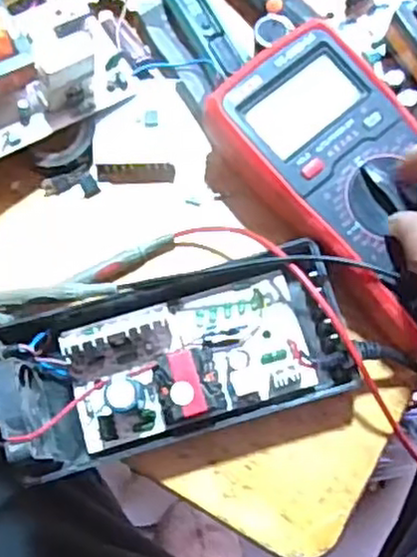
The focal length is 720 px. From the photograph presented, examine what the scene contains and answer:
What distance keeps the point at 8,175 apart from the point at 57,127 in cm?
4.5

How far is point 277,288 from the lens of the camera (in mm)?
402

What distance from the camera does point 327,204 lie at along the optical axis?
1.240 ft

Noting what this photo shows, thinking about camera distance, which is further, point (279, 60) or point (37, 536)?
point (37, 536)

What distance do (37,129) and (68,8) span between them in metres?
0.085

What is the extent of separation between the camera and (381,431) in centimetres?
38.9

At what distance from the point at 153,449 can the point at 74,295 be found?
93 millimetres

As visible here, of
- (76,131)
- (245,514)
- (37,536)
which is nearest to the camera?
(245,514)

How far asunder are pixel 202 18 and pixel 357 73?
0.114m

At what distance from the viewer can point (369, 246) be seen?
0.376 m

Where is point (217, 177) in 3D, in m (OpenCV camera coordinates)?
(0.005, -0.060, 0.427)

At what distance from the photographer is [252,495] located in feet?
1.265

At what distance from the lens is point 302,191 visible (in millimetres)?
380

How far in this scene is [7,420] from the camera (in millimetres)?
347

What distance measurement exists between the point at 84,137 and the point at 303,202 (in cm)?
13.8

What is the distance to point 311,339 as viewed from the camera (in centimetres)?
39.9

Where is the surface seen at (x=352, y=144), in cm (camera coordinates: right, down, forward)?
(7.8, -7.2, 38.5)

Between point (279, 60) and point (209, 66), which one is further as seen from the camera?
point (209, 66)

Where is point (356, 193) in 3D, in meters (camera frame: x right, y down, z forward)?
(0.080, -0.045, 0.381)

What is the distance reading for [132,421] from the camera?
0.385m

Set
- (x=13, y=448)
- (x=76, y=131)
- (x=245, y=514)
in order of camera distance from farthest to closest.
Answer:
(x=76, y=131)
(x=245, y=514)
(x=13, y=448)

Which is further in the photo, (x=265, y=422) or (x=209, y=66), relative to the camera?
(x=209, y=66)

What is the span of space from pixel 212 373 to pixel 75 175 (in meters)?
0.146
